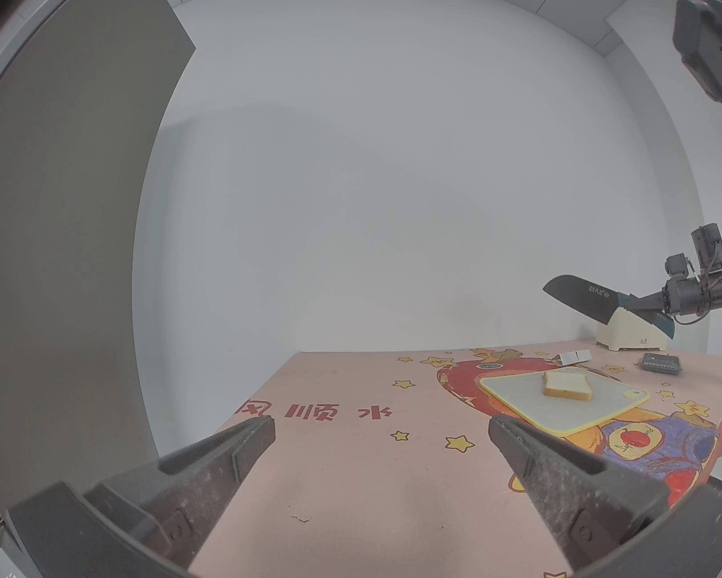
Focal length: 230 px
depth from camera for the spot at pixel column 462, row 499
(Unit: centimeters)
The depth is 12.1 centimeters.
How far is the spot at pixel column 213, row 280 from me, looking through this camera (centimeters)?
I'd estimate 60.6 centimeters.
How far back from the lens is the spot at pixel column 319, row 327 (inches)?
24.0 inches or so.
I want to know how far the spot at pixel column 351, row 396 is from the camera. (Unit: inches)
About 12.9 inches from the camera.
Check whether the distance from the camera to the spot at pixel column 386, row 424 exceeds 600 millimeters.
No
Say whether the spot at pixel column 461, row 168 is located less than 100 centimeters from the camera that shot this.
Yes
